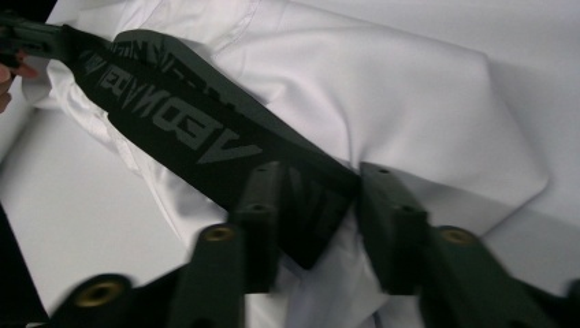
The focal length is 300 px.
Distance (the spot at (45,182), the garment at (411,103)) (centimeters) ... 32.6
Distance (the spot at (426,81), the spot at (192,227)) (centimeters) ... 12.9
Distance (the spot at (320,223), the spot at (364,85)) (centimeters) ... 5.2
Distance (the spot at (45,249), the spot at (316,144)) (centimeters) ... 25.5
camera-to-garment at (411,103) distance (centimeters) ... 9.5
